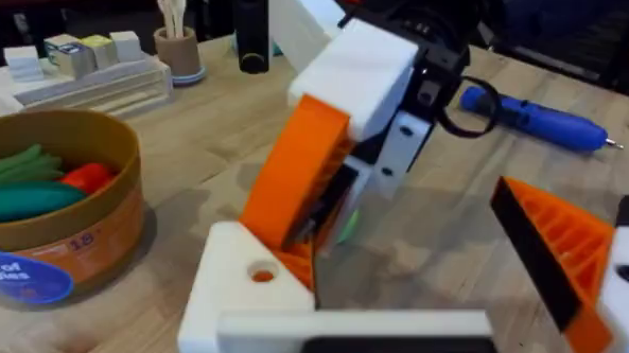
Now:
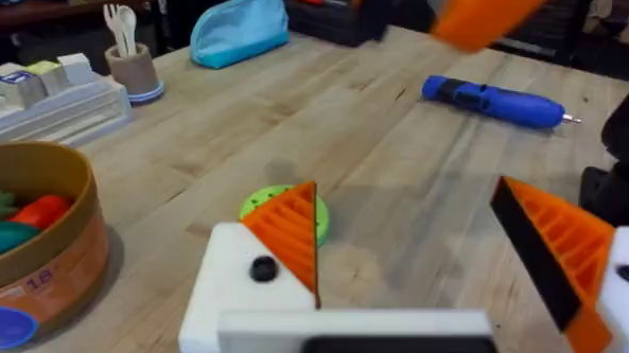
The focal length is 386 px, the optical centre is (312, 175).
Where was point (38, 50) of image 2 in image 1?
[85, 26]
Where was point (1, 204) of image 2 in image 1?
[49, 166]
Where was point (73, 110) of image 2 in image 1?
[119, 86]
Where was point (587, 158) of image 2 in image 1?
[626, 186]
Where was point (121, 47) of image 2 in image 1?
[169, 28]
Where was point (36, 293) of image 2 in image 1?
[77, 253]
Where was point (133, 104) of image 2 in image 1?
[175, 85]
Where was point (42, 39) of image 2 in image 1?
[88, 17]
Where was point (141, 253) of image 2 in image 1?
[173, 229]
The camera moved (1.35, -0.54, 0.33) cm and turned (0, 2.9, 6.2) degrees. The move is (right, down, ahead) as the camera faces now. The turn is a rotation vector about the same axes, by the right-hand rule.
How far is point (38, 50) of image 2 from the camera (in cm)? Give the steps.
Match in image 1: (85, 26)
Lens distortion: small
Corrected for the turn = (85, 26) rotated by (0, -2.9, -6.2) degrees = (42, 48)
Parallax in x = 42 − 38 = 4 px, too small to triangulate
Estimated depth ≈ 236.2 cm
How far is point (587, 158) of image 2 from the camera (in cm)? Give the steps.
Match in image 1: (626, 186)
Lens distortion: small
Corrected for the turn = (626, 186) rotated by (0, -2.9, -6.2) degrees = (594, 154)
Parallax in x = 594 − 587 = 7 px, too small to triangulate
Estimated depth ≈ 52.9 cm
